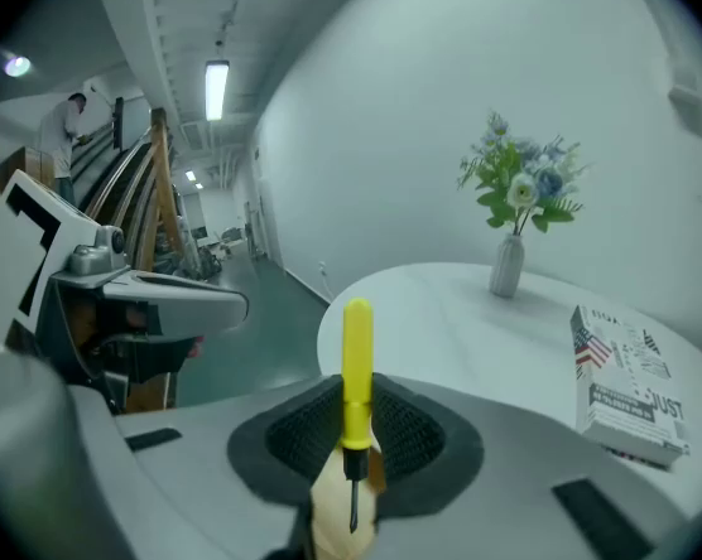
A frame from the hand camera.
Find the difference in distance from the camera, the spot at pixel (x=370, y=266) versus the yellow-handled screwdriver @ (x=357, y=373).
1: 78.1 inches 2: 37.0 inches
2
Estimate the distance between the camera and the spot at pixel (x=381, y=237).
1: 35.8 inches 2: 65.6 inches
1
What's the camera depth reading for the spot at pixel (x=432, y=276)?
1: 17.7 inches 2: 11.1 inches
1
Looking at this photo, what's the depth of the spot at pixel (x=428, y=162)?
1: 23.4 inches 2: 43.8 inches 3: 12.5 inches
1
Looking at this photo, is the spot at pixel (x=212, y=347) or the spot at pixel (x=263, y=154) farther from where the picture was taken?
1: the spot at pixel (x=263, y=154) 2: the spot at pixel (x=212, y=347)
1
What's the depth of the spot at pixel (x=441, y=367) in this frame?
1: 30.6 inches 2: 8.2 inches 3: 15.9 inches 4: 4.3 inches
2
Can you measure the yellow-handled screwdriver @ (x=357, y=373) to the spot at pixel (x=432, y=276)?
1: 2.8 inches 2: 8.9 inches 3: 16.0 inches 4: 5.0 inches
3
